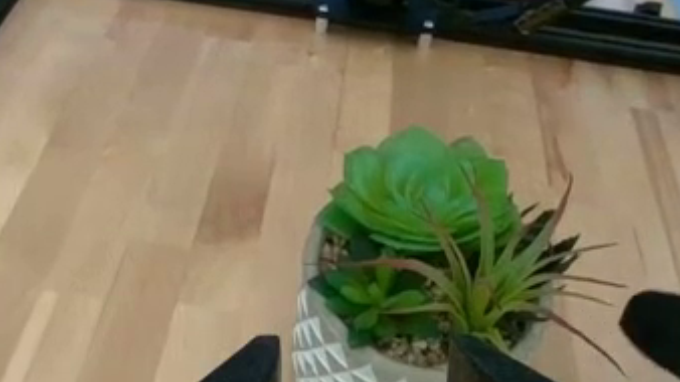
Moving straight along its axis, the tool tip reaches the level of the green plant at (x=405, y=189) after 21.9 cm.
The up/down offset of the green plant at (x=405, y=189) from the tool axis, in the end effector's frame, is 3.0 cm down.
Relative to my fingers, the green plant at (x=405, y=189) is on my right.
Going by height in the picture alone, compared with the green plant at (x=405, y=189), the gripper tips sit lower.
